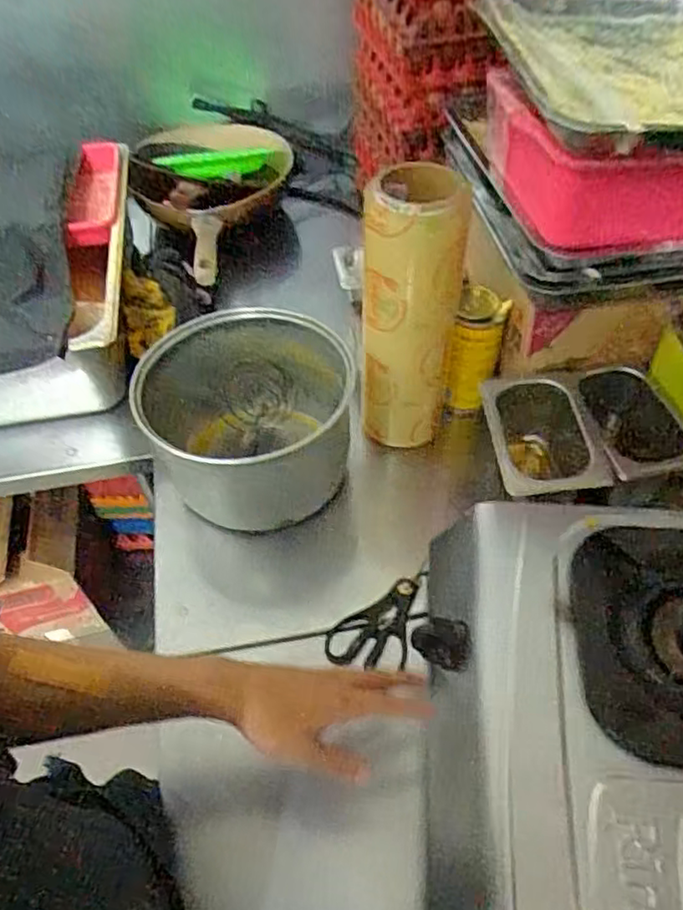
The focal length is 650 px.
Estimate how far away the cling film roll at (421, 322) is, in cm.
74.6
